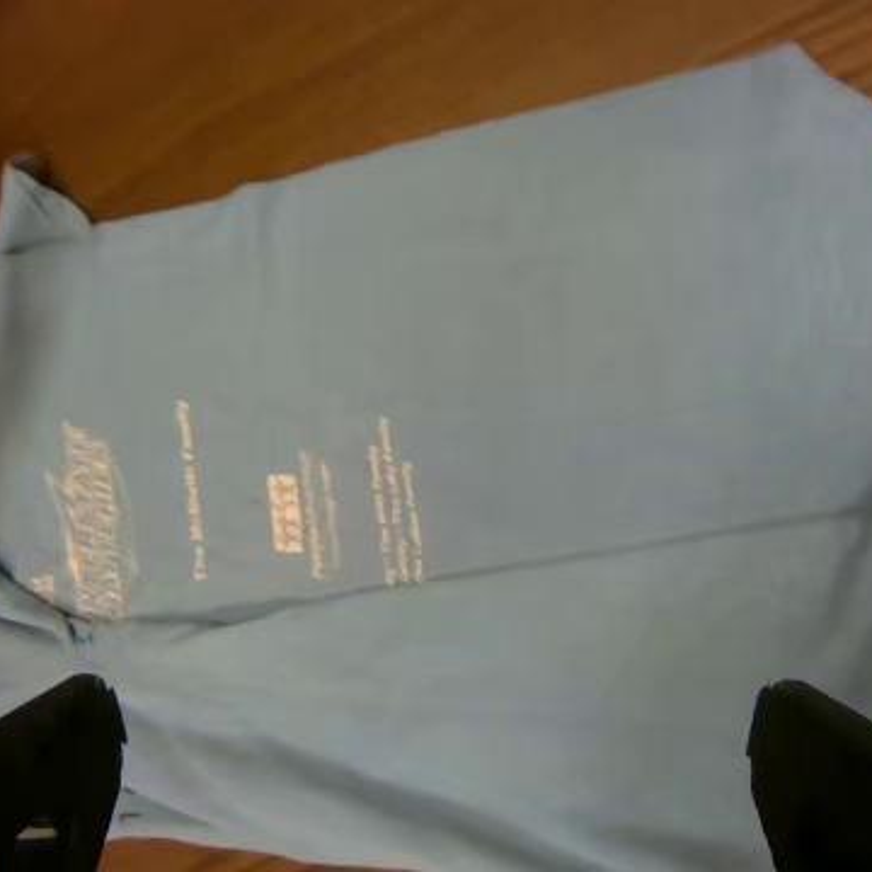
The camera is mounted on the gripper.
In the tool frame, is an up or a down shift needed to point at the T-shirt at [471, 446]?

Down.

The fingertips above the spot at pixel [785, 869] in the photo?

Yes.

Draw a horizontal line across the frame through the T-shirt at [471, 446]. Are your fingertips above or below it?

Below.

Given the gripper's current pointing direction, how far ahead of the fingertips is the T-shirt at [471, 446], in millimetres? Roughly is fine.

Roughly 267 mm.

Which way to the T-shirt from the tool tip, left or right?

Right.

